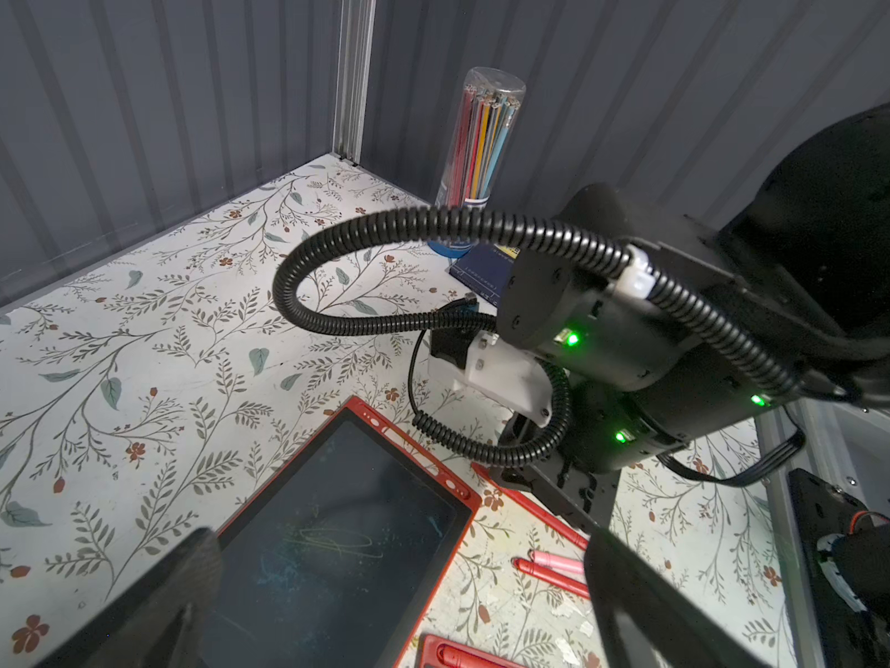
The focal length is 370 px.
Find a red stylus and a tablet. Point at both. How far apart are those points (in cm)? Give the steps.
Red stylus: at (523, 564), depth ≈ 28.8 cm
Tablet: at (341, 544), depth ≈ 27.3 cm
Gap across the image ≈ 14.0 cm
Depth gap = 28.8 - 27.3 = 1.5 cm
Distance = sqrt(gap across the image^2 + depth gap^2) = sqrt(14.0^2 + 1.5^2) = 14.1 cm
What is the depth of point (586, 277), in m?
0.13
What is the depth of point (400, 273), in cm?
48.8
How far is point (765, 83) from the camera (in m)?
0.40
